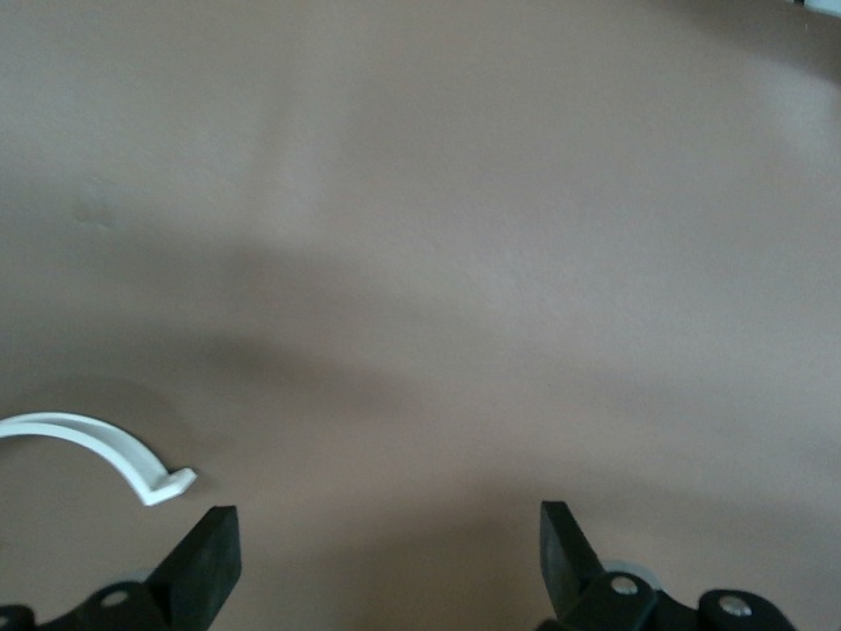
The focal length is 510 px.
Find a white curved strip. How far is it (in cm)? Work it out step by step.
Location: (93, 447)
Endpoints: (20, 415), (186, 491)
Span in the image = sqrt((186 - 20)**2 + (491 - 415)**2) = 183 px
Physical span ~ 12.1 cm
Depth = focal length * physical span / span in the image = 510 * 12.1 / 183 = 33.7 cm
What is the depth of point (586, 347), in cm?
38.1
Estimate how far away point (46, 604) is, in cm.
35.9
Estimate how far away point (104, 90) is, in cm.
32.1
